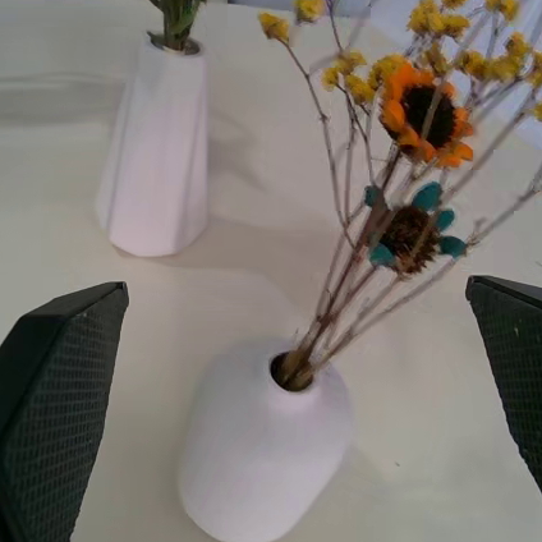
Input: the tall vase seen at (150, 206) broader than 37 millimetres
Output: Yes.
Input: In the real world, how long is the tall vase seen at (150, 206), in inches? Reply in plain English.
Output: Judging from the image, the tall vase seen at (150, 206) is about 5.5 inches long.
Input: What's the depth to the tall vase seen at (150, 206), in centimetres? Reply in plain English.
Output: The distance from the camera to the tall vase seen at (150, 206) is 33.6 centimetres.
